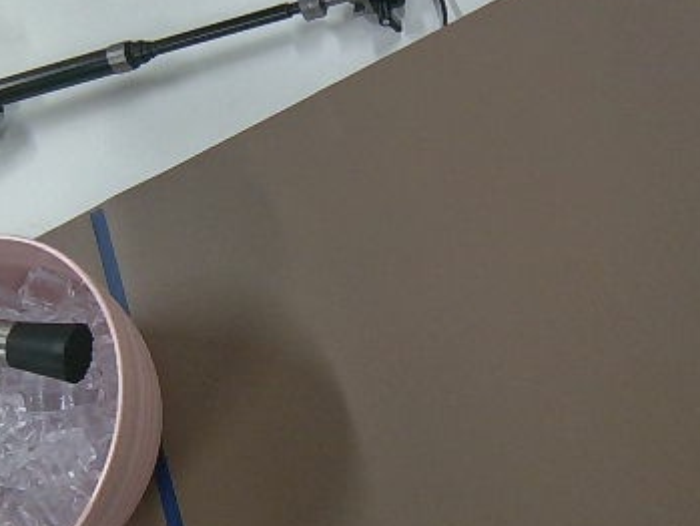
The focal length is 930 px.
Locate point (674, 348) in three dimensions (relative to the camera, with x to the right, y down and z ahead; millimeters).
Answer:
(164, 43, 461)

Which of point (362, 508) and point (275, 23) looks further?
point (275, 23)

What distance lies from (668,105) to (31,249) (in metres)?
0.35

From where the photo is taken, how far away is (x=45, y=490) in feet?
1.61

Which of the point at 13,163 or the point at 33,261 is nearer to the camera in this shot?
the point at 33,261

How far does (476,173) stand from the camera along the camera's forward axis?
53.2cm

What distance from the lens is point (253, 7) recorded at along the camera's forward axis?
2.472 feet

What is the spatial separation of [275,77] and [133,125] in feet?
0.41

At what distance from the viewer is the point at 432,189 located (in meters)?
0.54

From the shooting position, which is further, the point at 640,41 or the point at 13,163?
the point at 13,163

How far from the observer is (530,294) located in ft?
1.63

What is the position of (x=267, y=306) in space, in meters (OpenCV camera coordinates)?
(-0.048, 0.026, 0.554)

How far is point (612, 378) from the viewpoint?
46.8cm

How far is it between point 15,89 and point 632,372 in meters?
0.56

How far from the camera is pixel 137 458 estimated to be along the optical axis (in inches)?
18.68

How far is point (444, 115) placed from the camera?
1.809 ft

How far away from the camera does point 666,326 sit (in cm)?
46.6

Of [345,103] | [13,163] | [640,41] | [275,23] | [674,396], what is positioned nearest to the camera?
[674,396]

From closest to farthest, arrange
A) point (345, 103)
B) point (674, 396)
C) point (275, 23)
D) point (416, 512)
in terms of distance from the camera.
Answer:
point (674, 396) < point (416, 512) < point (345, 103) < point (275, 23)

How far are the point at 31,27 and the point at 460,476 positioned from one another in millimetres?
574

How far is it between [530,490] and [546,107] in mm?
214

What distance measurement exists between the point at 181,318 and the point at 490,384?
197mm

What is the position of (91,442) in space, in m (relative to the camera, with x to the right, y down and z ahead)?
(-0.135, 0.094, 0.492)
